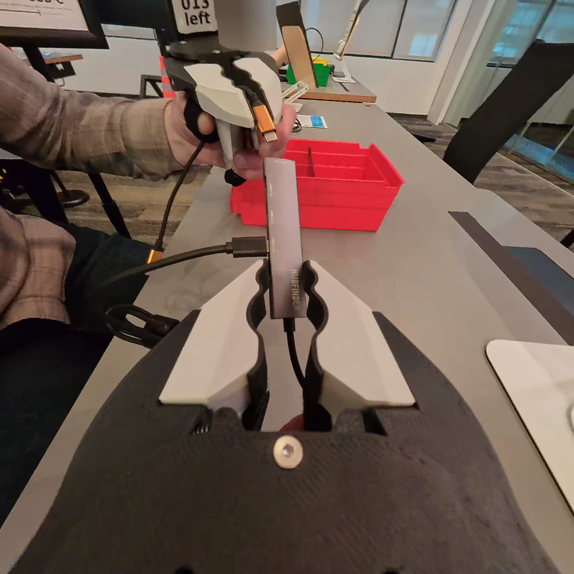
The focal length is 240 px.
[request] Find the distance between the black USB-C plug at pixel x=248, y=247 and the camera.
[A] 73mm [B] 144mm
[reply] B
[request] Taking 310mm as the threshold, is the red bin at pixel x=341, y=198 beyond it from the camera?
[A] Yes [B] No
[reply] A
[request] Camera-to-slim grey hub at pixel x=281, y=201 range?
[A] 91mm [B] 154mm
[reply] B
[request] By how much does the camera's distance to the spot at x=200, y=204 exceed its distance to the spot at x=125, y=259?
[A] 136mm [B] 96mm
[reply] B
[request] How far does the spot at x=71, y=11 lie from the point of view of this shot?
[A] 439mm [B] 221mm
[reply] A
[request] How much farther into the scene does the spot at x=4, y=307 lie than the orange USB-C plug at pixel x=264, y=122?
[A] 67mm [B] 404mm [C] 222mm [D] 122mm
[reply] D
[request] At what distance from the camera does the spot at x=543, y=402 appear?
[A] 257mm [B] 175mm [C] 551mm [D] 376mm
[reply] A
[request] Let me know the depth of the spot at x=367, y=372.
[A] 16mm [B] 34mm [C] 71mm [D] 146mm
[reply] C
